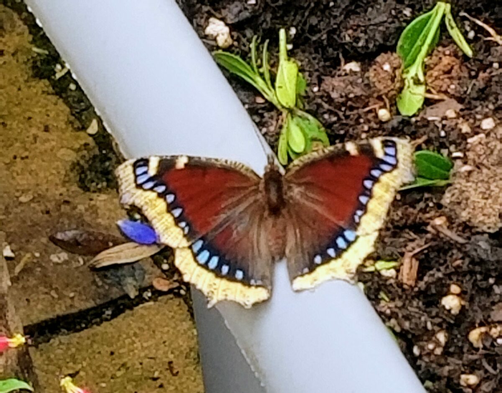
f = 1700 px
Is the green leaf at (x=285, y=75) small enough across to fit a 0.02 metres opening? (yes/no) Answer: yes
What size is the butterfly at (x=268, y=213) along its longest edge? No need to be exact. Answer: I'd put the butterfly at (x=268, y=213) at 7 centimetres.
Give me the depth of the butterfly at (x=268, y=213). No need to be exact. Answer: Looks like 44 centimetres.
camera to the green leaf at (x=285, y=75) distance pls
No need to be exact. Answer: Roughly 48 centimetres from the viewpoint.
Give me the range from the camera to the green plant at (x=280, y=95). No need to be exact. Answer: Looks like 48 centimetres.
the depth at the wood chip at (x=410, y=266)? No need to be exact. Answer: Approximately 46 centimetres.
